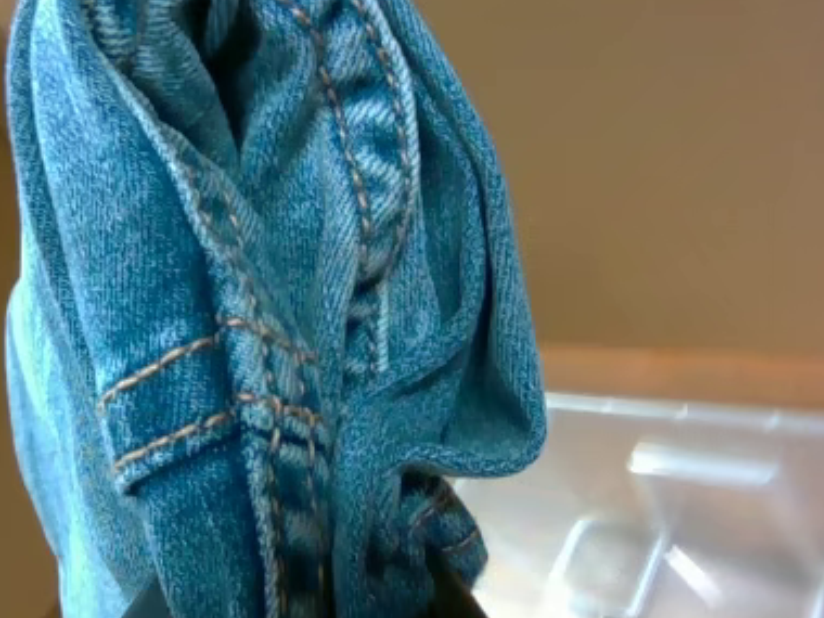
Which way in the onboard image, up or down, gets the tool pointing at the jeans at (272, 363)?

Up

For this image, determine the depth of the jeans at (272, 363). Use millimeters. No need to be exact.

70 mm

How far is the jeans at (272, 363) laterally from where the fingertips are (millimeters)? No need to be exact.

Left 4 mm

